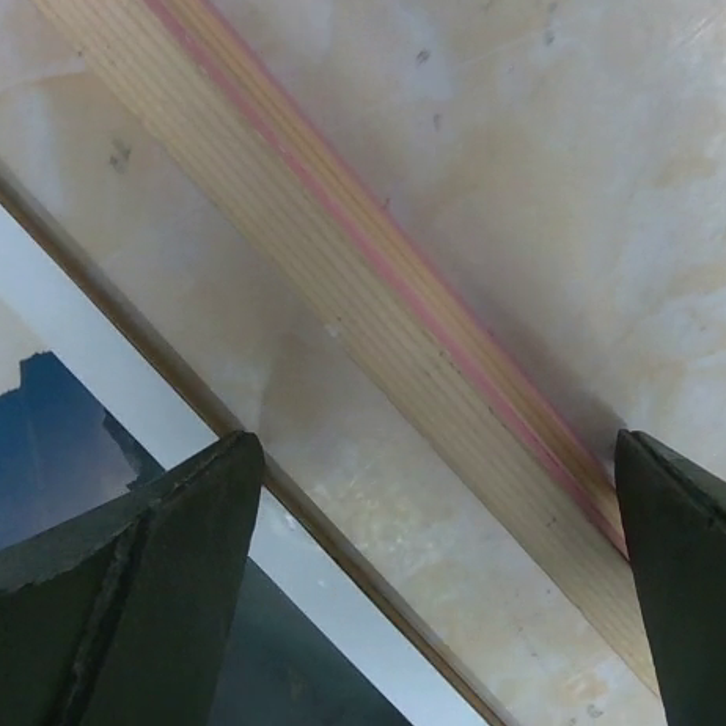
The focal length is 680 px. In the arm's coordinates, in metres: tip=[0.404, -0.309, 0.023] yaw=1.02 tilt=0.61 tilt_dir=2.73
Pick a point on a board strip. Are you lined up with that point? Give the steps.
Board strip: at (143, 25)
Where the gripper would land, going straight down: (436, 439)
Error right in the image: about -0.056 m
Error up in the image: about 0.085 m
Image right, in the arm's axes = (cos(yaw), sin(yaw)) = (cos(1.02), sin(1.02)) = (0.523, 0.852)
Image up, in the arm's axes = (-sin(yaw), cos(yaw)) = (-0.852, 0.523)
Move = error right * image right + error up * image up = -0.056 * (0.523, 0.852) + 0.085 * (-0.852, 0.523) = (-0.102, -0.003) m
New position = tip + move = (0.404, -0.309) + (-0.102, -0.003) = (0.302, -0.312) m
Distance to move = sqrt((-0.102)^2 + (-0.003)^2) = 0.102 m
Lined up (within 0.02 m)? 0.102 >= 0.02, so no
